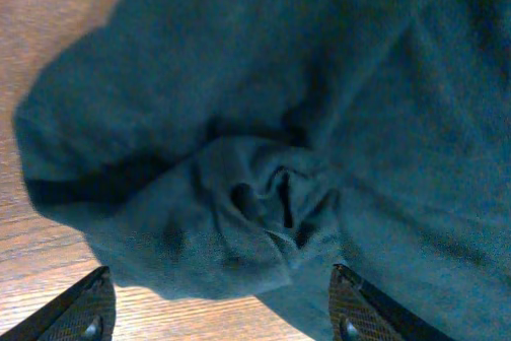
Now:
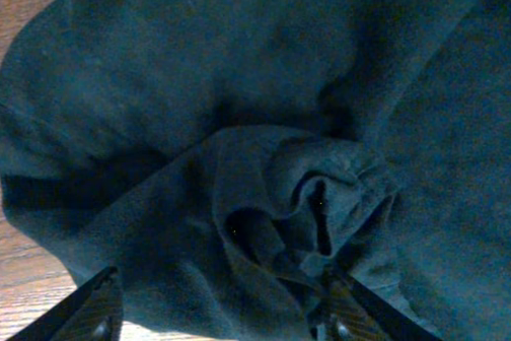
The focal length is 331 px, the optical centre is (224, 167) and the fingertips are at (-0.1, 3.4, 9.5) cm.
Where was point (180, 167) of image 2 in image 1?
[184, 170]
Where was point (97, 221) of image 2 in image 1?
[123, 210]
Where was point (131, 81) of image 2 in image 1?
[141, 105]
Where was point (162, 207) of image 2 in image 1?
[171, 200]
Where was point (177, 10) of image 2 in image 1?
[177, 52]
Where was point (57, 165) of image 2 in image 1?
[74, 170]
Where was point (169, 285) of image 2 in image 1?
[179, 257]
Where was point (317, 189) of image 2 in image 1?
[284, 179]
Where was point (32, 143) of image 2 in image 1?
[54, 153]
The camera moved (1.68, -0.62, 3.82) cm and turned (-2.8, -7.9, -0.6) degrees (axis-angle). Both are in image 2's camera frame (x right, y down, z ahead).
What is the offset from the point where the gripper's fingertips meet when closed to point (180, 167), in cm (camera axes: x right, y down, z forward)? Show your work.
Same point in image 1: (184, 170)
Lens distortion: small
Corrected for the turn = (184, 170) rotated by (2.8, 7.9, 0.6) degrees = (230, 154)
Disparity in x = 230 - 180 = 50 px
Pixels from centre = 230 - 224 = 6 px
Depth = (focal length · move right - pixels from centre · move ahead) / disparity = (331 · 1.68 - 6 · 3.82) / 50 = (556.08 - 22.92) / 50 = 533.16 / 50 = 10.7 cm
Right of the camera = (x - centre x) · depth / focal length = (180 - 224) · 10.7 / 331 = -1.4 cm
Down from the camera = (y - centre y) · depth / focal length = (167 - 167) · 10.7 / 331 = 0.0 cm
Offset = (right, down, depth) - fingertips = (-1.4, 0.0, 10.7) - (-0.1, 3.4, 9.5) = (-1.3, -3.4, 1.2) cm
Between the fingers? no
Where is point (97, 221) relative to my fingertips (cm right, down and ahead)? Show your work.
Same point in image 1: (123, 210)
Lens distortion: small
Corrected for the turn = (123, 210) rotated by (2.8, 7.9, 0.6) degrees = (171, 192)
Disparity in x = 171 - 97 = 74 px
Pixels from centre = 171 - 224 = -53 px
Depth = (focal length · move right - pixels from centre · move ahead) / disparity = (331 · 1.68 - (-53) · 3.82) / 74 = (556.08 - (-202.46)) / 74 = 758.54 / 74 = 10.3 cm
Right of the camera = (x - centre x) · depth / focal length = (97 - 224) · 10.3 / 331 = -4.0 cm
Down from the camera = (y - centre y) · depth / focal length = (221 - 167) · 10.3 / 331 = 1.7 cm
Offset = (right, down, depth) - fingertips = (-4.0, 1.7, 10.3) - (-0.1, 3.4, 9.5) = (-3.9, -1.7, 0.8) cm
Between the fingers? maybe
